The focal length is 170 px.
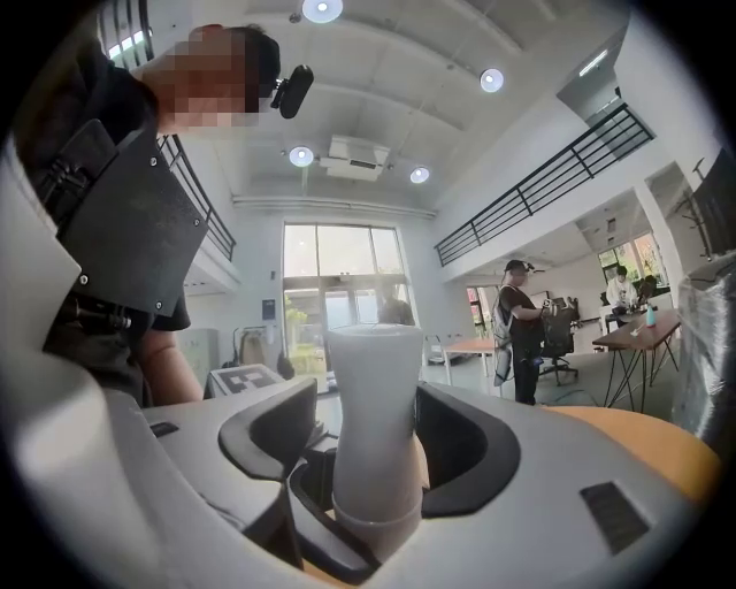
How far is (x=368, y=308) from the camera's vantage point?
20.274ft

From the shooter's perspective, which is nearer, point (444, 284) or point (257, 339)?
point (257, 339)

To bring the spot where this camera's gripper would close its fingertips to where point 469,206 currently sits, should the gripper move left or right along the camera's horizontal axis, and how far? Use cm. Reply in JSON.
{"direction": "right", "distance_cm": 370.4}

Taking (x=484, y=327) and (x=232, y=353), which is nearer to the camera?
(x=232, y=353)

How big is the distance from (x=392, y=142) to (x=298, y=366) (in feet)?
26.397

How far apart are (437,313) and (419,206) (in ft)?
15.702

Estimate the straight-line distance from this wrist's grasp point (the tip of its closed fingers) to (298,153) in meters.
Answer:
5.797

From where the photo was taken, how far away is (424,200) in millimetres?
7448

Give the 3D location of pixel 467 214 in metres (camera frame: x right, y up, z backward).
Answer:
(3.665, 2.893, -5.562)

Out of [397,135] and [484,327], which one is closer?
[397,135]

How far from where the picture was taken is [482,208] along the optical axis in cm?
492.3

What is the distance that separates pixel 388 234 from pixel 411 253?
1.353 metres

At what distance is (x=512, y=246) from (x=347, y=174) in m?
5.630

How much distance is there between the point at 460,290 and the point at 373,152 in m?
6.427

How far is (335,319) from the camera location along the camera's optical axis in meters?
5.676

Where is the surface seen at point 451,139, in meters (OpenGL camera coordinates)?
(3.032, 5.572, -4.714)

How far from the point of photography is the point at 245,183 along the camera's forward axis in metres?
4.737

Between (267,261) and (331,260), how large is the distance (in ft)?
7.160

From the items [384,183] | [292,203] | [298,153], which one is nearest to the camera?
[298,153]

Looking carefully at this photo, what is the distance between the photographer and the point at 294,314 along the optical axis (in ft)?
17.133

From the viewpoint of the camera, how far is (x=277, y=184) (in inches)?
208.92

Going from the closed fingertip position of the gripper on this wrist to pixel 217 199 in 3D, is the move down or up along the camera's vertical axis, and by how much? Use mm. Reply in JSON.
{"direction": "up", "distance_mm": 2618}

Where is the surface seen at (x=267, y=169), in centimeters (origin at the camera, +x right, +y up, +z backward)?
(-352.1, 432.9, -482.4)

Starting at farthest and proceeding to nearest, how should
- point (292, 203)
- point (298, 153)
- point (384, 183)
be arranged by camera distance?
1. point (384, 183)
2. point (292, 203)
3. point (298, 153)

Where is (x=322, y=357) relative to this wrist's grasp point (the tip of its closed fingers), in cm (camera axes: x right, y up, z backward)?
(-142.9, -198.4, -511.8)

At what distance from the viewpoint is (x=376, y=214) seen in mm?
6796

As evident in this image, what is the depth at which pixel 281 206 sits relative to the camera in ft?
17.270
